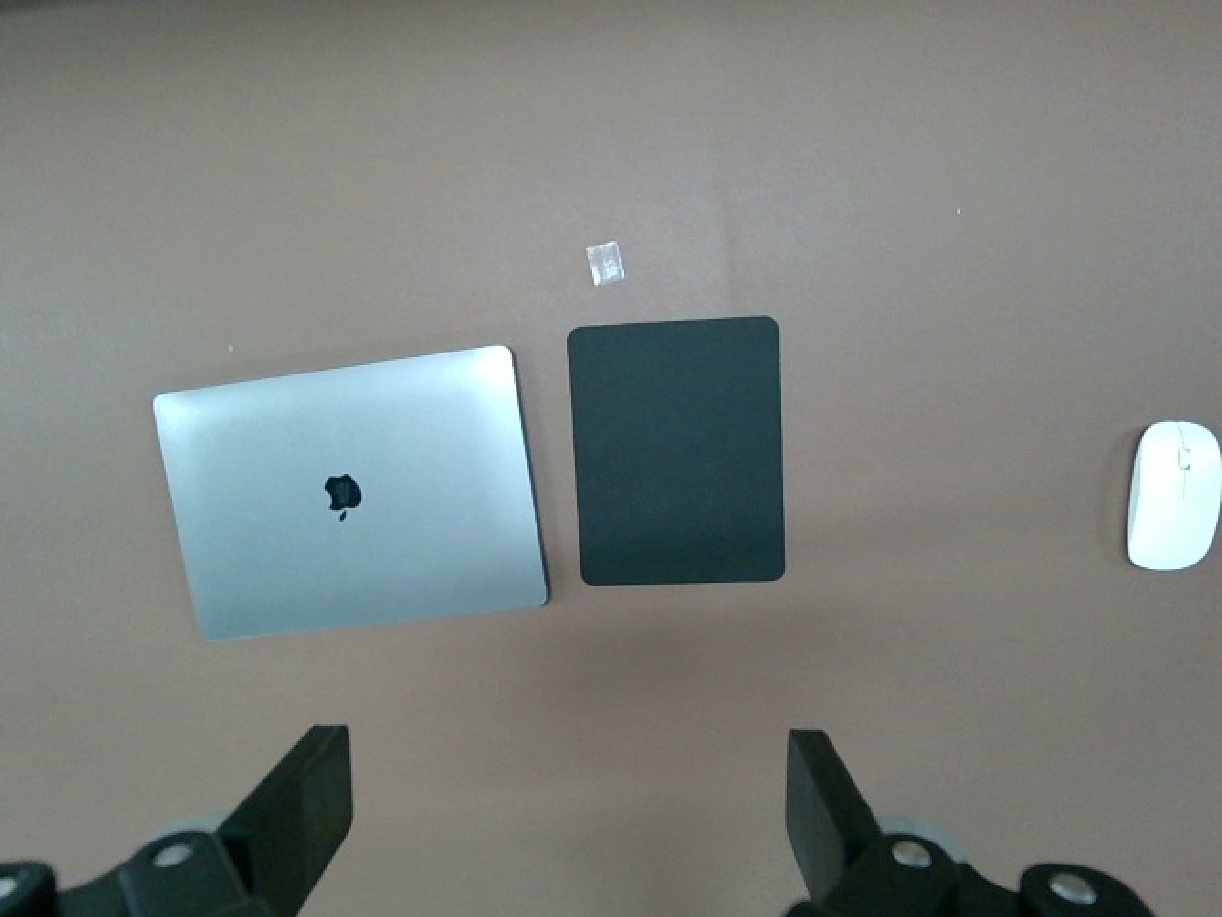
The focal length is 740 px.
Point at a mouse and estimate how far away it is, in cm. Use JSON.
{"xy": [1173, 522], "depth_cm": 54.8}
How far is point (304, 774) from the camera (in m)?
0.130
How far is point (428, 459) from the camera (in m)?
0.593
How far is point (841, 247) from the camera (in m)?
0.558
